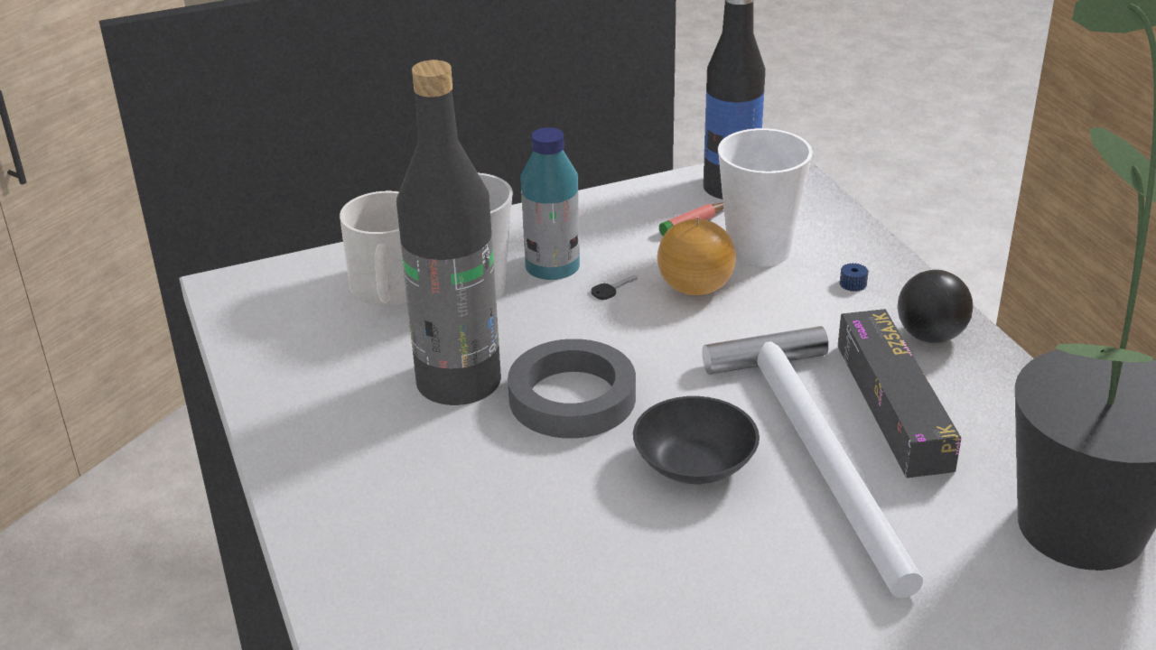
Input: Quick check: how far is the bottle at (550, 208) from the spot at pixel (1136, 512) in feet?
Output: Approximately 2.0ft
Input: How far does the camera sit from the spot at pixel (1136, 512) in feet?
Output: Approximately 3.3ft
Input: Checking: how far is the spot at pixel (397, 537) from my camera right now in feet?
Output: Approximately 3.6ft
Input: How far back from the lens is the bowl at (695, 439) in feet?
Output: Approximately 3.9ft
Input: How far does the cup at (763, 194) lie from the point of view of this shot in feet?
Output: Approximately 4.5ft
